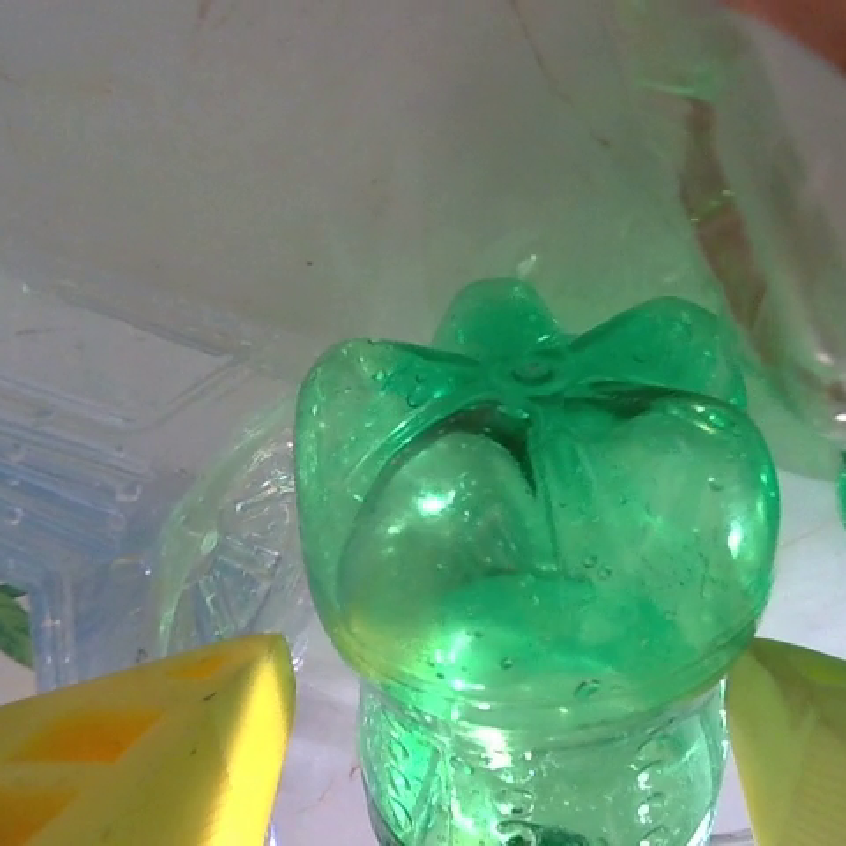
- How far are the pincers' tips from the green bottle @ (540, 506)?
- 0.030 m
